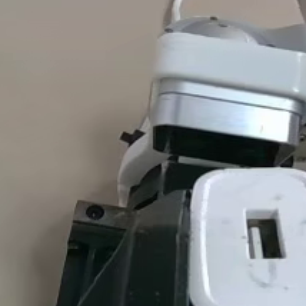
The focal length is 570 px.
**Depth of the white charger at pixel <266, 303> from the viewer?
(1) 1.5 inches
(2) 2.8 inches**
2

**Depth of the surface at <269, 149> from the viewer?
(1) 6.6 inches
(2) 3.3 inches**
1

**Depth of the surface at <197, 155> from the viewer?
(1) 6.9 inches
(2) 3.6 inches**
1

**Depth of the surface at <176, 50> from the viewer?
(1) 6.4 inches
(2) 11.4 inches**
1

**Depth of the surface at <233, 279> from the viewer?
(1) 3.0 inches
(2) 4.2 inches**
1

